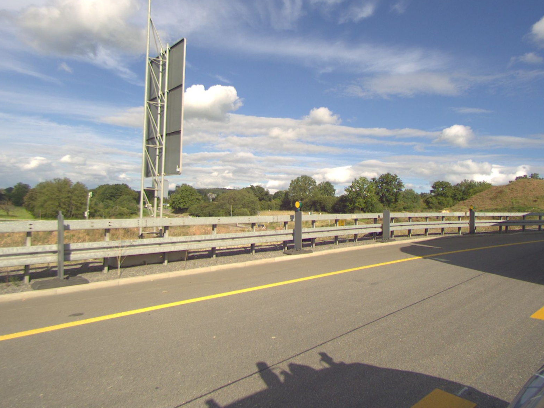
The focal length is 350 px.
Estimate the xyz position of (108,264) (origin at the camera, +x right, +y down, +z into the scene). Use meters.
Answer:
(-3.65, 1.31, 7.69)

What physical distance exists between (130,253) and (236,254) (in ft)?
10.1

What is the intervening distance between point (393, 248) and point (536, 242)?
673 centimetres

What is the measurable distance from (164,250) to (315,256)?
4.32 m

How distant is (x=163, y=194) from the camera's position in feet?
27.2

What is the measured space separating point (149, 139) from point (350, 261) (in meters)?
6.15

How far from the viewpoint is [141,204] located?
320 inches

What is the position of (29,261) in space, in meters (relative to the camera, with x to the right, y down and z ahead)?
(-4.11, 0.94, 5.83)

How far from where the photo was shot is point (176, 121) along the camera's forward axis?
8.03 metres

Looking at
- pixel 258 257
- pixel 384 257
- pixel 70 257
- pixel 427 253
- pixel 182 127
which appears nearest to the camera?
pixel 70 257

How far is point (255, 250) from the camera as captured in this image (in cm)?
1017

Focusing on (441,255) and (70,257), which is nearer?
(70,257)

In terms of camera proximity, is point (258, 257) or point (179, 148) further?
point (258, 257)

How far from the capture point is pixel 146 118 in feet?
27.1

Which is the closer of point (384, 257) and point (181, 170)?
point (181, 170)

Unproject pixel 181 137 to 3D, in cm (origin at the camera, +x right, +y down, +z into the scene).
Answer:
(-204, -145, 780)

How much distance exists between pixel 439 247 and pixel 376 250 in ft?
8.08

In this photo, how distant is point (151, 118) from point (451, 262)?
8280 mm

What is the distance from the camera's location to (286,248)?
10763 millimetres

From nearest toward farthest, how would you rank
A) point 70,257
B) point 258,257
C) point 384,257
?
point 70,257
point 258,257
point 384,257

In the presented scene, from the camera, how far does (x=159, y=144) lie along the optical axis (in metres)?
8.54

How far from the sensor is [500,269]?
319 inches

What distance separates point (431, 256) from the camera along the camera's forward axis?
33.0 feet
